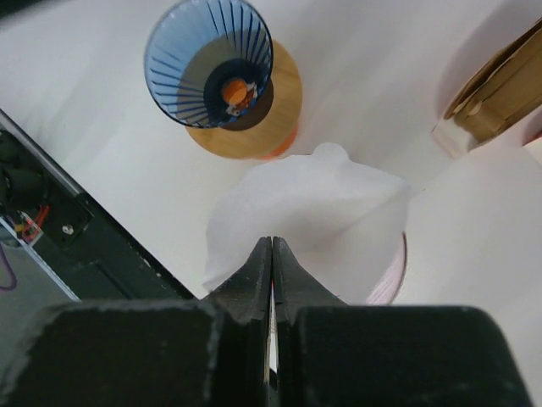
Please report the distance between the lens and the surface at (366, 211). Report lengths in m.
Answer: The depth is 0.194 metres.
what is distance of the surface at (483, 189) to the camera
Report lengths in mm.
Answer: The surface at (483, 189) sits about 407 millimetres away.
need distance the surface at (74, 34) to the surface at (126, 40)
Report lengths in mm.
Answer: Around 87 millimetres.
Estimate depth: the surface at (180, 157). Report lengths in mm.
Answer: Roughly 471 millimetres.
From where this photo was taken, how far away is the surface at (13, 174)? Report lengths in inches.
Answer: I'd say 17.6 inches.
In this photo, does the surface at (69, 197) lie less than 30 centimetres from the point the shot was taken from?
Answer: no
